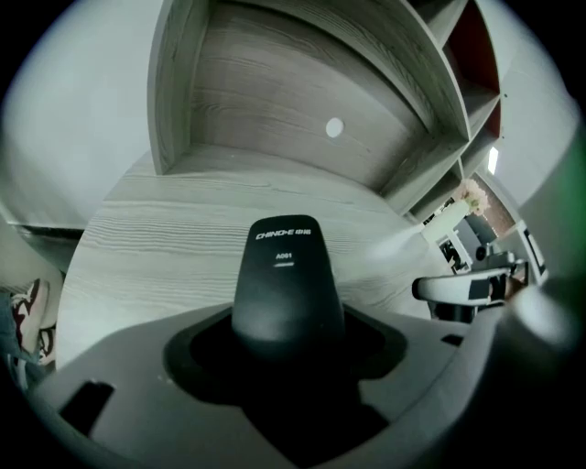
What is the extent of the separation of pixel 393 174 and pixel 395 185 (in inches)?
1.65

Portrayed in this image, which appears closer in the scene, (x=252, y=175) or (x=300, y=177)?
(x=252, y=175)

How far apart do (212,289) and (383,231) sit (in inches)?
12.82

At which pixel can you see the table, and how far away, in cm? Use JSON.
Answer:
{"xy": [165, 239], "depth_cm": 10.6}

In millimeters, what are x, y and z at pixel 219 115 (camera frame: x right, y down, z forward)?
(-138, -226, 194)

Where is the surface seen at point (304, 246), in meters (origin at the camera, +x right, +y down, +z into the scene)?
(0.009, 0.009, 0.102)

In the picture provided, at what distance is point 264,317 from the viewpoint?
78 millimetres

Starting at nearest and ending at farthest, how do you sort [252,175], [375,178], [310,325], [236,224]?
[310,325], [236,224], [252,175], [375,178]

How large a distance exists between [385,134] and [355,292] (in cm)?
41.0

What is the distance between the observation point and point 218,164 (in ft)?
0.664

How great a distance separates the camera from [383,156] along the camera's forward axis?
0.343 metres

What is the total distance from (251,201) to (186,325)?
0.153 meters

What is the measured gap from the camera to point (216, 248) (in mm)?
124

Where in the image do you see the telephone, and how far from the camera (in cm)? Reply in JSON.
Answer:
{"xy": [285, 274], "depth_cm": 9.2}

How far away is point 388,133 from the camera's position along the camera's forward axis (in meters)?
0.280

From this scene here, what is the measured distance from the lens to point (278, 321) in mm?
75

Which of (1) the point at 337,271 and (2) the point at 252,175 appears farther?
(2) the point at 252,175

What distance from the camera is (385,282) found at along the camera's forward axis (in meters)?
0.182

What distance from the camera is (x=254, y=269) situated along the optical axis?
96 mm
